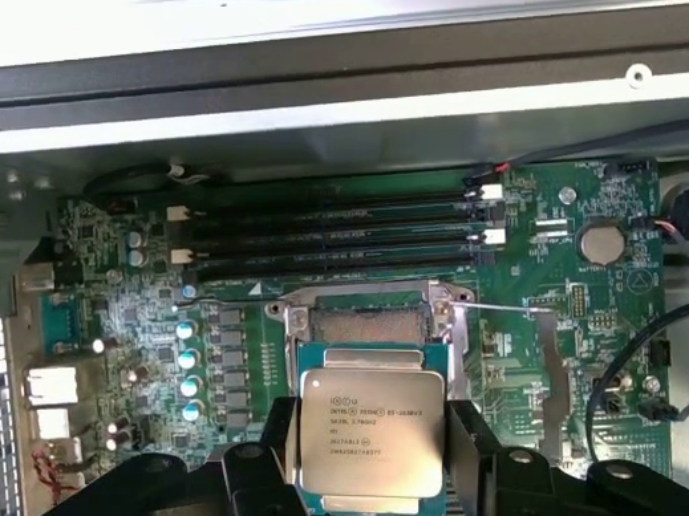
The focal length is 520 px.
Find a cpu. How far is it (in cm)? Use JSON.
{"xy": [371, 434], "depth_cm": 14.1}
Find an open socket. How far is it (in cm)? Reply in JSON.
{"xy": [367, 321], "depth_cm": 25.5}
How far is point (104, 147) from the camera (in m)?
0.12
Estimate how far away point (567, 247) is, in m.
0.25
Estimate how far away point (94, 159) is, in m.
0.18
